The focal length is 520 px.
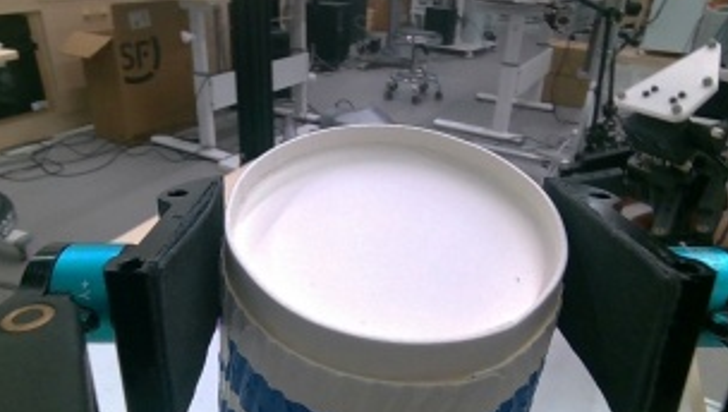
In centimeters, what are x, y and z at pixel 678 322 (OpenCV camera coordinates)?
(4.2, 1.5, 7.1)

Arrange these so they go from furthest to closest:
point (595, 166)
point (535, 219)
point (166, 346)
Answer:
point (595, 166), point (535, 219), point (166, 346)

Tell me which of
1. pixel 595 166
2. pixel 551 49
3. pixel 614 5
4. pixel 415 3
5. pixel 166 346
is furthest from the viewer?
pixel 415 3

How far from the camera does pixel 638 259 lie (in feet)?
0.252

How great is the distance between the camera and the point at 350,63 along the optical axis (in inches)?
173.93

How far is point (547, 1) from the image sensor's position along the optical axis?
1.502 meters

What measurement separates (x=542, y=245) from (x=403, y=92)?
11.980 feet

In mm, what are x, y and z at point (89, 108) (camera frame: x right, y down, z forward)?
(-1504, -531, 2759)

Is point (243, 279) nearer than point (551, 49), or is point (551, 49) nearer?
point (243, 279)

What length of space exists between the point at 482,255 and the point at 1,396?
66 millimetres

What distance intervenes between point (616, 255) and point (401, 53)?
4.668m

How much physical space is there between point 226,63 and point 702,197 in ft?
7.716

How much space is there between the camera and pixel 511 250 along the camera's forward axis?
3.38 inches

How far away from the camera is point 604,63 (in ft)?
5.769

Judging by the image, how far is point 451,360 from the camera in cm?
6.7

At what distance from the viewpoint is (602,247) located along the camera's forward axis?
86mm

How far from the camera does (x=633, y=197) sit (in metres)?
0.391

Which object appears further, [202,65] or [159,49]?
[159,49]

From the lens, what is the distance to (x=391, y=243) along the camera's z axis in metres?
0.085

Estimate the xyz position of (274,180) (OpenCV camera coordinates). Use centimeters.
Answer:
(-1.6, -0.5, 9.4)

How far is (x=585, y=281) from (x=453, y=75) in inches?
167.11

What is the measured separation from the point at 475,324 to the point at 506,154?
2.478 m
